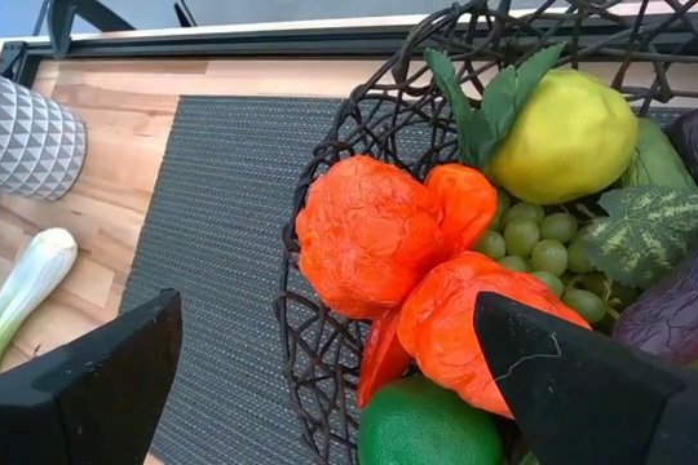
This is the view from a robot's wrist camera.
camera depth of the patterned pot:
465 millimeters
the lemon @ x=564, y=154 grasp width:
59 millimeters
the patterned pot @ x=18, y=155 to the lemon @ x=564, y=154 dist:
516 millimeters
